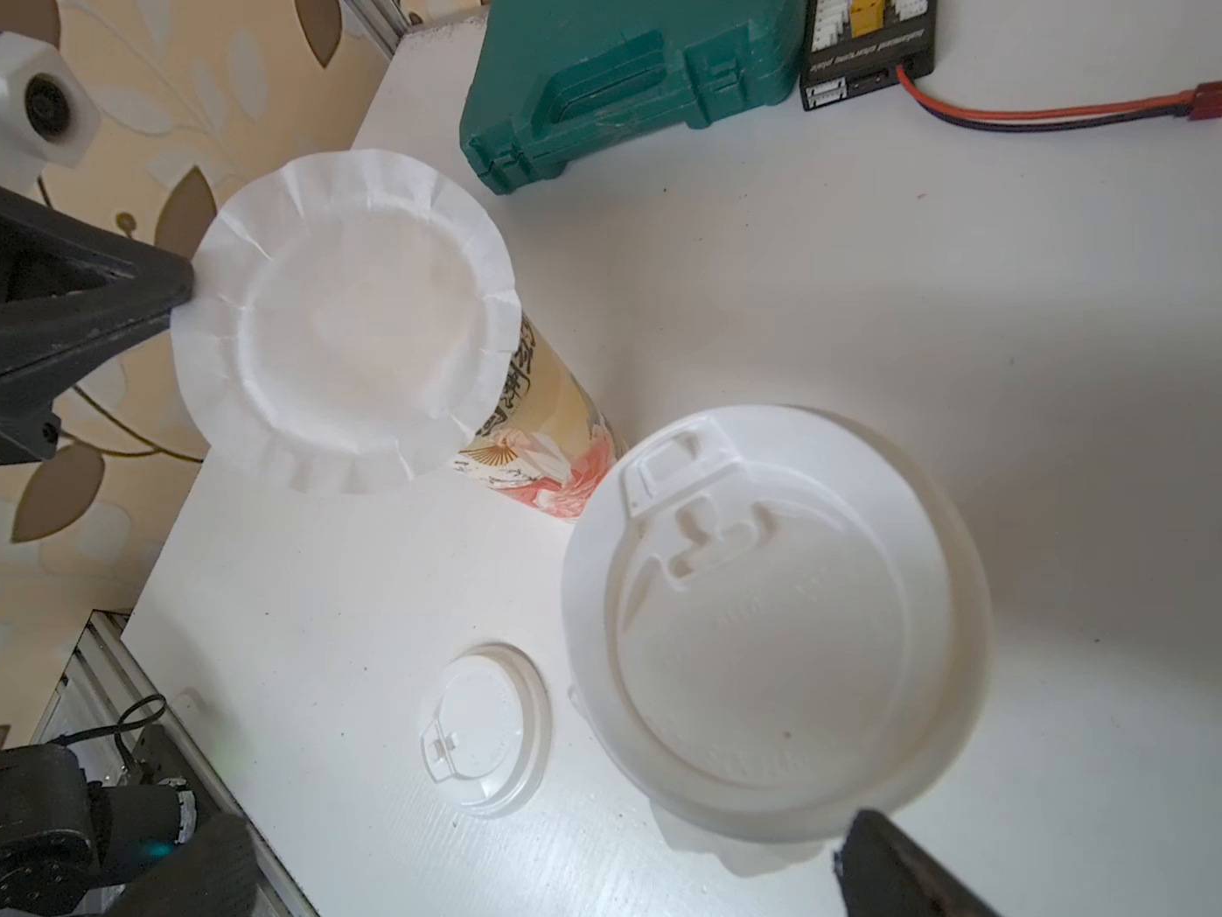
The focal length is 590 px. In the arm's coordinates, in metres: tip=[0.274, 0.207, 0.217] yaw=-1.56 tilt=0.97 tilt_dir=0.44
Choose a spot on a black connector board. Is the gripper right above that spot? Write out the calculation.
Black connector board: at (869, 38)
Going straight down, the gripper lands at: (783, 802)
Gap right in the picture ~ 0.104 m
Gap up in the picture ~ 0.372 m
Picture right, in the arm's axes = (cos(yaw), sin(yaw)) = (cos(-1.56), sin(-1.56)) = (0.011, -1.000)
Picture up, in the arm's axes = (-sin(yaw), cos(yaw)) = (1.000, 0.011)
Move = gap right * picture right + gap up * picture up = 0.104 * (0.011, -1.000) + 0.372 * (1.000, 0.011) = (0.373, -0.100) m
New position = tip + move = (0.274, 0.207) + (0.373, -0.100) = (0.647, 0.107) m
Length of the move = sqrt(0.373**2 + (-0.100)**2) = 0.386 m
Lined up (within 0.02 m)? 0.386 >= 0.02, so no
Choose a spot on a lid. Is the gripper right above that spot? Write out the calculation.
Lid: at (777, 596)
Going straight down, the gripper lands at: (783, 802)
Gap right in the picture ~ 0.036 m
Gap up in the picture ~ 0.043 m
Picture right, in the arm's axes = (cos(yaw), sin(yaw)) = (cos(-1.56), sin(-1.56)) = (0.011, -1.000)
Picture up, in the arm's axes = (-sin(yaw), cos(yaw)) = (1.000, 0.011)
Move = gap right * picture right + gap up * picture up = 0.036 * (0.011, -1.000) + 0.043 * (1.000, 0.011) = (0.043, -0.036) m
New position = tip + move = (0.274, 0.207) + (0.043, -0.036) = (0.317, 0.171) m
Length of the move = sqrt(0.043**2 + (-0.036)**2) = 0.056 m
Lined up (within 0.02 m)? 0.056 >= 0.02, so no
